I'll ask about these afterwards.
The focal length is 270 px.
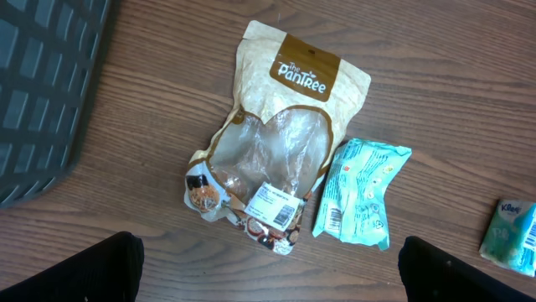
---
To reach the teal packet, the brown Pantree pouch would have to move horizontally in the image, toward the right.
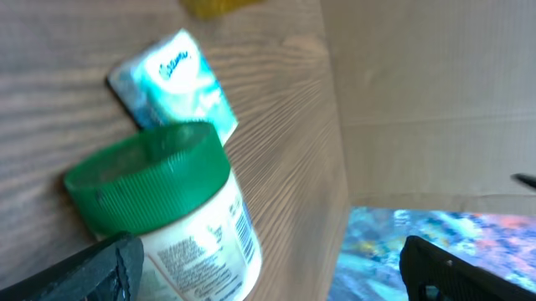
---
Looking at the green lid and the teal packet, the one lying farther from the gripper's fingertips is the teal packet.
